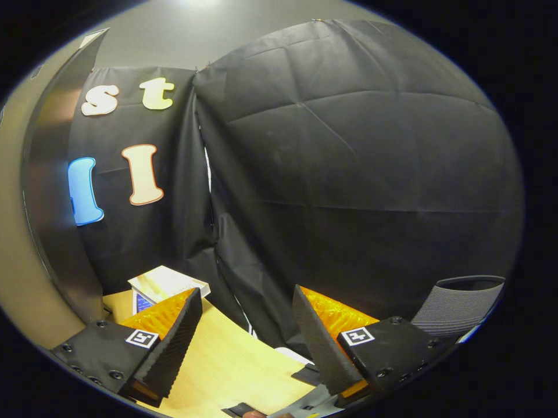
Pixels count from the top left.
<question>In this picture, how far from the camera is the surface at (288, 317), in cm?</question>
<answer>72.0 cm</answer>
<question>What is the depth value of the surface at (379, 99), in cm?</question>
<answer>35.8 cm</answer>
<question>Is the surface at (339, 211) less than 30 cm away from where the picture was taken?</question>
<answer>no</answer>
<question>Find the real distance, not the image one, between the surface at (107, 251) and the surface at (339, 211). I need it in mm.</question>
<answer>824 mm</answer>
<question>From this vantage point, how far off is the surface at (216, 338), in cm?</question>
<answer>36.9 cm</answer>
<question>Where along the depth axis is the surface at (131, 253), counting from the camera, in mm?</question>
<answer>547 mm</answer>
